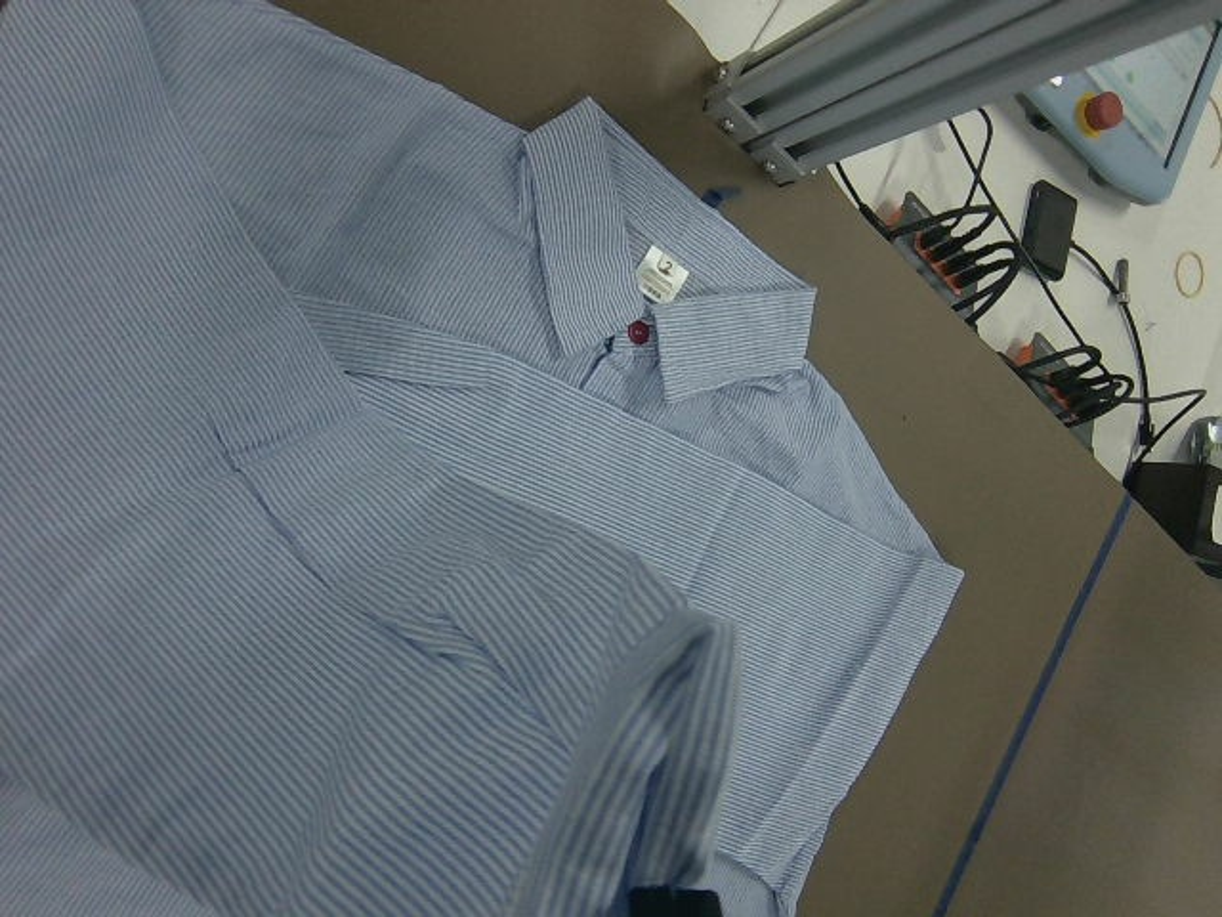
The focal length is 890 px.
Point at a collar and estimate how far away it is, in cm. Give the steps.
Location: (736, 325)
Opposite edges: (532, 187), (755, 377)
Size in pixels = √((755 − 532)² + (377 − 187)²) = 293 px
Actual size ≈ 15.5 cm
Distance = focal length × actual size / size in pixels = 890 × 15.5 / 293 = 47.1 cm
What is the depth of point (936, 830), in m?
0.571
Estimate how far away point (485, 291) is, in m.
0.419
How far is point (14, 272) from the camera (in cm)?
32.8
